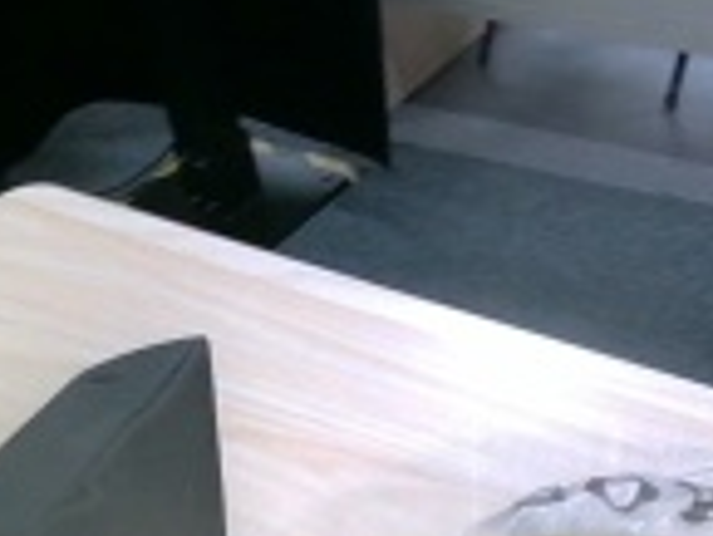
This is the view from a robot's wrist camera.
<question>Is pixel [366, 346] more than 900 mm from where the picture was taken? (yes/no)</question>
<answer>no</answer>
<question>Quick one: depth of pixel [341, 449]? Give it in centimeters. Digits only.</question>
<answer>46.6</answer>
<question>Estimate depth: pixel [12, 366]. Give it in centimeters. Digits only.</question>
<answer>55.0</answer>
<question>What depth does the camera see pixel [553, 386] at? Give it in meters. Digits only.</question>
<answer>0.476</answer>
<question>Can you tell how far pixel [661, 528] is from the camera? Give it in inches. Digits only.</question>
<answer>8.5</answer>
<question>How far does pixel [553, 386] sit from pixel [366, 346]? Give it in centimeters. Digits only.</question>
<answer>9.5</answer>
